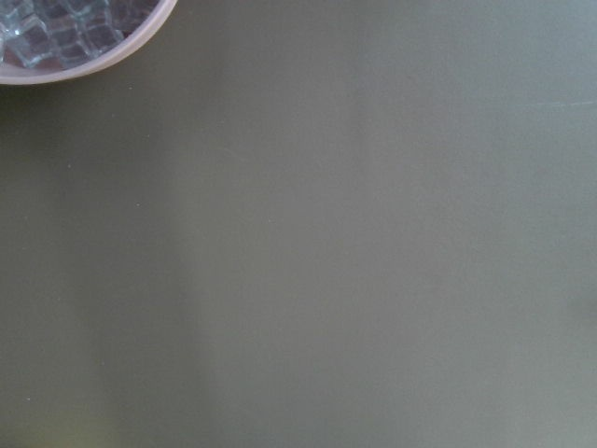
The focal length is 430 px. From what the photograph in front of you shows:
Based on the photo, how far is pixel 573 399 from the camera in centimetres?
40.4

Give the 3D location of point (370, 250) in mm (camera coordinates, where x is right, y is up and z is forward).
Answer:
(60, -23, 362)

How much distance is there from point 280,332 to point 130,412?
14.9 cm

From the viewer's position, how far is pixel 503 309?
38.0 centimetres

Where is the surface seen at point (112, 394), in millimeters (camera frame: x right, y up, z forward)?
(-162, -148, 372)

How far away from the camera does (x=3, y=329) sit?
35.4 centimetres

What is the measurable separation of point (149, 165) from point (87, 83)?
0.243 feet

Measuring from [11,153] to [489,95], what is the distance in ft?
1.23

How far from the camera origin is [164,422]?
0.38m

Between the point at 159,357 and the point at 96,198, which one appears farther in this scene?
the point at 159,357

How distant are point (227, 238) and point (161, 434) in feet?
0.62

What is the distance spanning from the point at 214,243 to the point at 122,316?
99mm

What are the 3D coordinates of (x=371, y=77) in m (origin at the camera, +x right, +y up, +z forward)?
(0.056, 0.112, 0.334)

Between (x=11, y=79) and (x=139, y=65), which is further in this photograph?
(x=139, y=65)

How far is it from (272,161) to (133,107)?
11.2 centimetres

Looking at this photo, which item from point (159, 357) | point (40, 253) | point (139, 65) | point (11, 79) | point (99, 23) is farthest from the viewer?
point (159, 357)

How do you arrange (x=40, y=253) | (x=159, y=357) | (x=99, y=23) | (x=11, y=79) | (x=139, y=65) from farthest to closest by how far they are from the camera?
(x=159, y=357) > (x=40, y=253) > (x=139, y=65) > (x=99, y=23) > (x=11, y=79)

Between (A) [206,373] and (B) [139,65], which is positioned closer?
(B) [139,65]

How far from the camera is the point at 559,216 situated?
0.37m

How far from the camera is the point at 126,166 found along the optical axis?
0.34 meters

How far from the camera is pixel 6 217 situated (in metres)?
0.34

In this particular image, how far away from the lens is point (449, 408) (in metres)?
0.40

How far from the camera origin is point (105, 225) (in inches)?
13.51
